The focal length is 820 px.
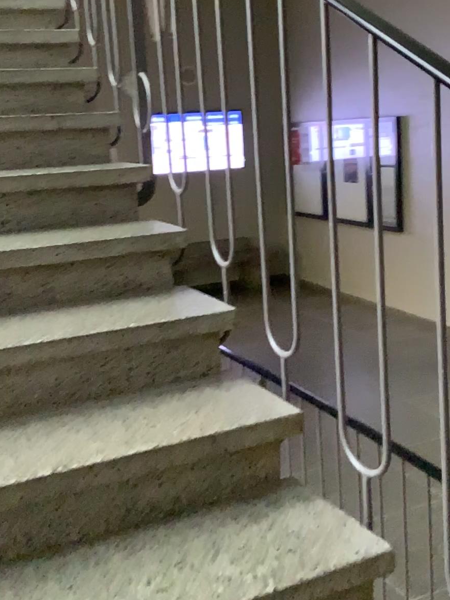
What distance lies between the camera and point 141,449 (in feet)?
5.03

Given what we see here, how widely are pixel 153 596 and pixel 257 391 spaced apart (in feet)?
1.82

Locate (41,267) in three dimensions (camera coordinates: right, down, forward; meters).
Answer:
(-0.45, -0.08, 2.04)

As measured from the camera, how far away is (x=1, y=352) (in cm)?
172

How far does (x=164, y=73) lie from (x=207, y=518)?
3.96 ft

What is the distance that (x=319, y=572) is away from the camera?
55.0 inches

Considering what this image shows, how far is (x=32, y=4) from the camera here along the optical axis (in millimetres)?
3327

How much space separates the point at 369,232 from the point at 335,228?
0.22 ft

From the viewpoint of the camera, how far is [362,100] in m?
1.36

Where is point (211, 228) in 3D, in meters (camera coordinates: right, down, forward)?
(-0.03, -0.18, 2.05)

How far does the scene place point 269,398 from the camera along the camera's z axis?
176 cm

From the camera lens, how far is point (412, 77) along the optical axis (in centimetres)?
127

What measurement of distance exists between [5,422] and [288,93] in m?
0.88

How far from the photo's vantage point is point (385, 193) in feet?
4.44

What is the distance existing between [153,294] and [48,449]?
24.7 inches

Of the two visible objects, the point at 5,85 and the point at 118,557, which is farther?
the point at 5,85

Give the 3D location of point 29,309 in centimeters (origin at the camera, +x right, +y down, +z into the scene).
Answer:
(-47, 2, 202)

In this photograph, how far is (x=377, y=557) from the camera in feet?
4.79

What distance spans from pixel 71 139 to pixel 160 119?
47cm
